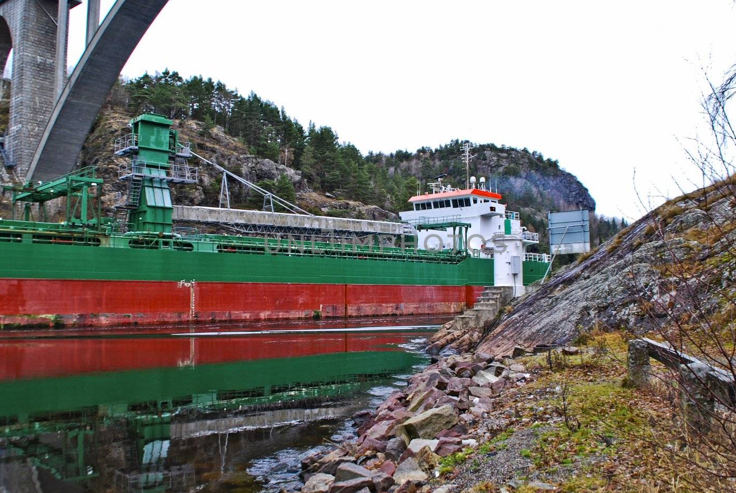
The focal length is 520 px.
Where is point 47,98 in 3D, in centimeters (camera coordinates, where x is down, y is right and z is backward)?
(-941, -2028, -3347)

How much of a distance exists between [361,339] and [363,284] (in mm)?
9588

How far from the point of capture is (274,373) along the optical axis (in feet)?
40.6

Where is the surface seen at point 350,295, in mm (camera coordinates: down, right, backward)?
(2678, -936, -28523)

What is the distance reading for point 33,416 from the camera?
327 inches

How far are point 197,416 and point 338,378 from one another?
13.7 ft

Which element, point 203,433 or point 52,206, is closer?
point 203,433

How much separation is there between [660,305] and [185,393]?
916cm

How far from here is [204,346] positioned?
53.7ft

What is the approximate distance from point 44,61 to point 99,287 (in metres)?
21.3

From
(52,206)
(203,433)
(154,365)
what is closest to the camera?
(203,433)

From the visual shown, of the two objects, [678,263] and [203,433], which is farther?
[203,433]

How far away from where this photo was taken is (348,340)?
19.2 m

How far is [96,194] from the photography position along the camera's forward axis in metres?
34.4

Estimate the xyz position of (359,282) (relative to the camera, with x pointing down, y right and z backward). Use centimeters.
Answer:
(199, -48, -2902)

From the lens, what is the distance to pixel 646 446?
12.3ft

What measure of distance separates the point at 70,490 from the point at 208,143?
160 feet

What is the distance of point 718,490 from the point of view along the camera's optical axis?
2541mm

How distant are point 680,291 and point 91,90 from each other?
114 feet

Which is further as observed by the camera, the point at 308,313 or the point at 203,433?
the point at 308,313

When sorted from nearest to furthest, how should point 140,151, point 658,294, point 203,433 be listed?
1. point 658,294
2. point 203,433
3. point 140,151

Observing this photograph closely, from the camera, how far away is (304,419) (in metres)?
8.67

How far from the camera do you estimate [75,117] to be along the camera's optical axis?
31.1m
